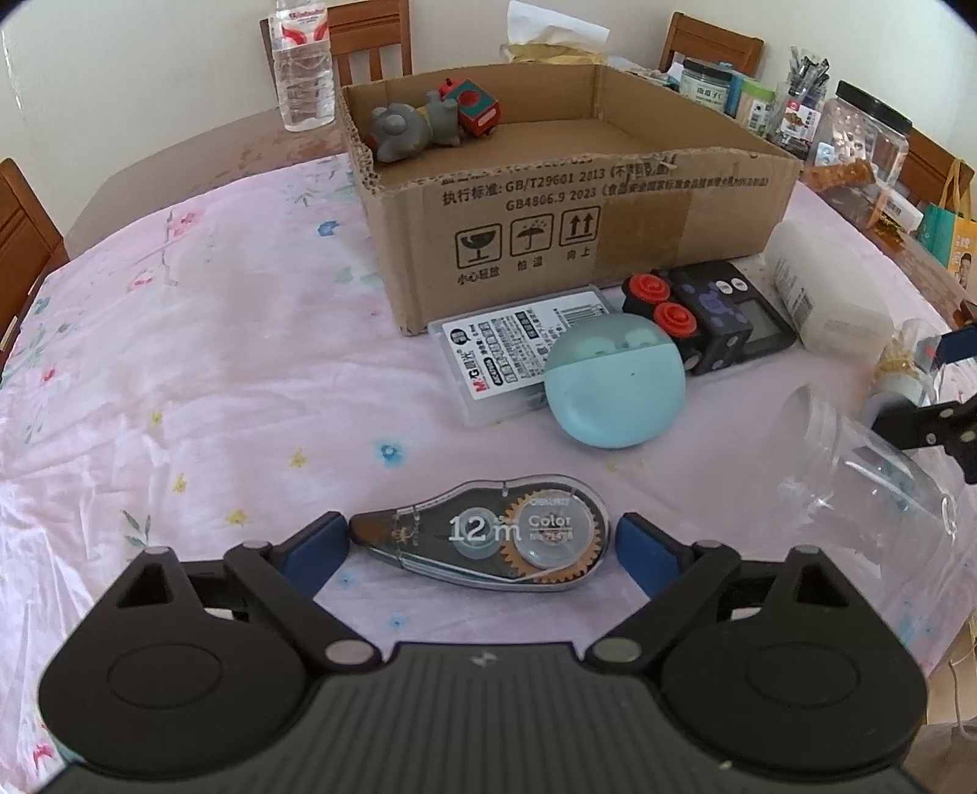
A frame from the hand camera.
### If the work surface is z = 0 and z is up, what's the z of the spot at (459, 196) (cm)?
approximately 6.7 cm

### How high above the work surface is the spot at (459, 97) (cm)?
approximately 5.6 cm

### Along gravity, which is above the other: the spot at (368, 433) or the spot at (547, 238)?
the spot at (547, 238)

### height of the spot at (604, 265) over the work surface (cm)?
approximately 1.9 cm

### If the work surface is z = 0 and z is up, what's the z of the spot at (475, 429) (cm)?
approximately 0.0 cm

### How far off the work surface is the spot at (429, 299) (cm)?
approximately 2.0 cm

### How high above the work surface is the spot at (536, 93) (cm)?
approximately 4.3 cm

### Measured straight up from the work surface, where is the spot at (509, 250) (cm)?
approximately 3.7 cm

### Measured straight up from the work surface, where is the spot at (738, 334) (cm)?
approximately 2.5 cm

